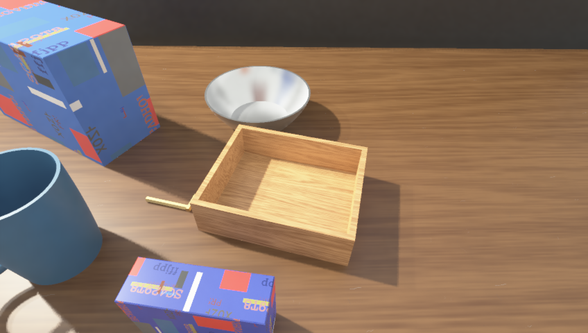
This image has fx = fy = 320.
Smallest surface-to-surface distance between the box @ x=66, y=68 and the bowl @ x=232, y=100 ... 8 cm
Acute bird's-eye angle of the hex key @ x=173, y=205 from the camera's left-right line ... 13 deg
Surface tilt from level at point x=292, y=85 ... 60 deg
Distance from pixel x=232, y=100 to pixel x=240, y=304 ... 37 cm
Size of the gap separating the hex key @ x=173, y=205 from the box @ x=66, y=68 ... 9 cm
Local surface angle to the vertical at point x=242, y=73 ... 23 deg
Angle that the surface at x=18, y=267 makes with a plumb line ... 4 deg
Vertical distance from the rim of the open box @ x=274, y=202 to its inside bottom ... 4 cm
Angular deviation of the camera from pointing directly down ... 45 deg
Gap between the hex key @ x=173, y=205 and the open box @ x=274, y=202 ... 2 cm
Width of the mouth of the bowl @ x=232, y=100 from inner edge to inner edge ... 15 cm
